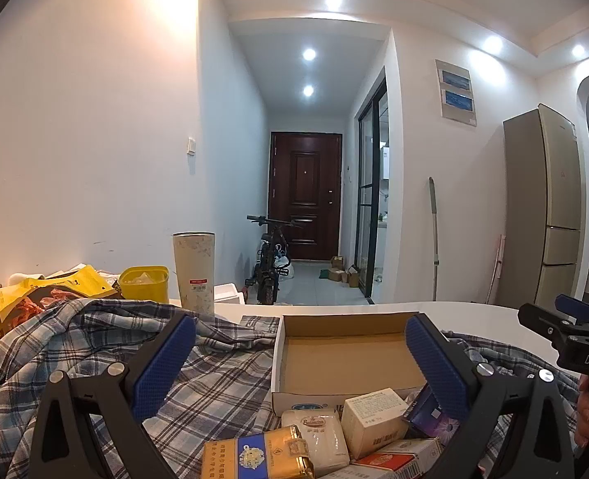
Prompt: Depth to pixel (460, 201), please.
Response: 1.453 metres

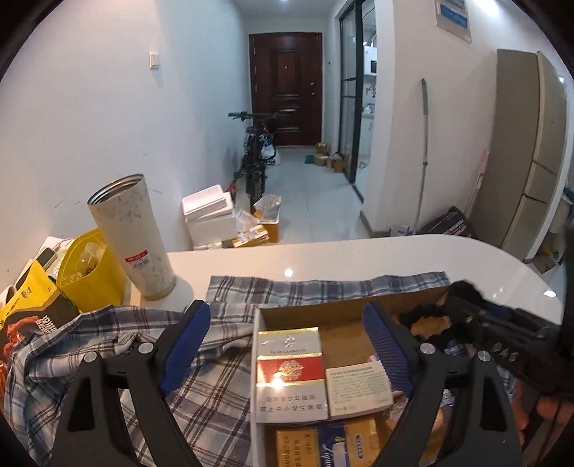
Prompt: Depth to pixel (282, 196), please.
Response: 2.193 metres

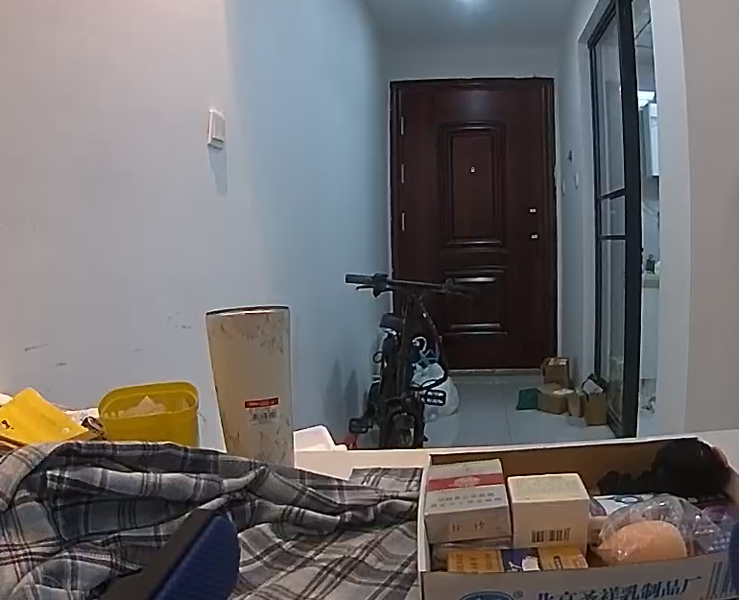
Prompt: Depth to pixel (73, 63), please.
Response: 0.862 metres

